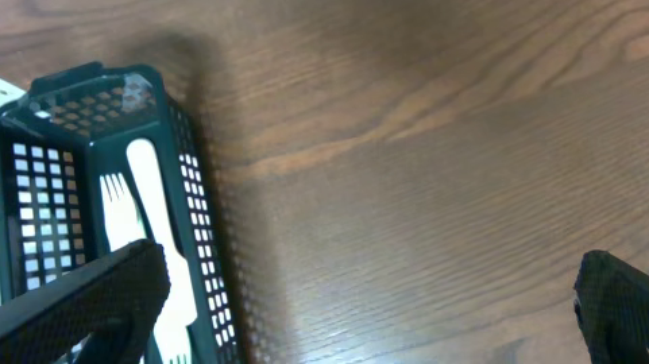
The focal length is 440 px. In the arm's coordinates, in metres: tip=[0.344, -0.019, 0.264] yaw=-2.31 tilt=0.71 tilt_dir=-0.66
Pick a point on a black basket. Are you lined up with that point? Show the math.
Black basket: at (62, 132)
Going straight down, the gripper lands at: (390, 252)
Offset right in the picture ≈ -0.267 m
Offset up in the picture ≈ 0.091 m
Picture right, in the arm's axes = (cos(yaw), sin(yaw)) = (cos(-2.31), sin(-2.31)) = (-0.674, -0.739)
Picture up, in the arm's axes = (-sin(yaw), cos(yaw)) = (0.739, -0.674)
Move = offset right * picture right + offset up * picture up = -0.267 * (-0.674, -0.739) + 0.091 * (0.739, -0.674) = (0.247, 0.136) m
Target = tip + move = (0.344, -0.019) + (0.247, 0.136) = (0.591, 0.117) m
Length of the move = sqrt(0.247^2 + 0.136^2) = 0.282 m
Lined up (within 0.02 m)? 0.282 >= 0.02, so no
